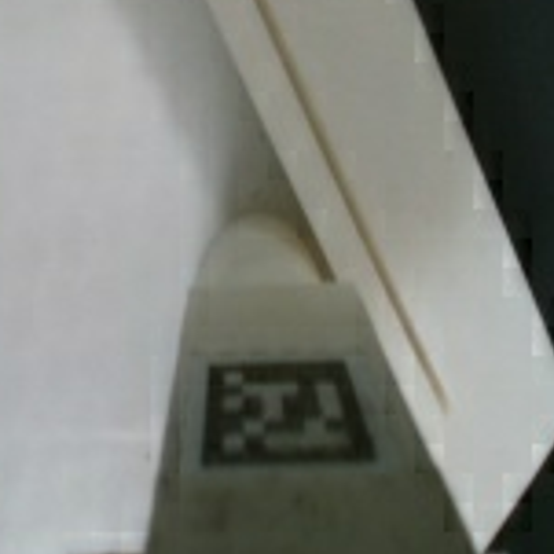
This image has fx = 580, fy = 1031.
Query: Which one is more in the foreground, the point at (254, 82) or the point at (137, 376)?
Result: the point at (254, 82)
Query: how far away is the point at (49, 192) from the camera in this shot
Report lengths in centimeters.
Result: about 13.1 centimetres
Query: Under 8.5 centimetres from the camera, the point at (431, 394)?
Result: no
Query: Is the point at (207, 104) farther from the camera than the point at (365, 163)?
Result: yes
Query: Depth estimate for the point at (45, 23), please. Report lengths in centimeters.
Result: about 12.6 centimetres
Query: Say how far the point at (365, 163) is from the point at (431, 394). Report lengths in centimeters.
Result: about 3.1 centimetres
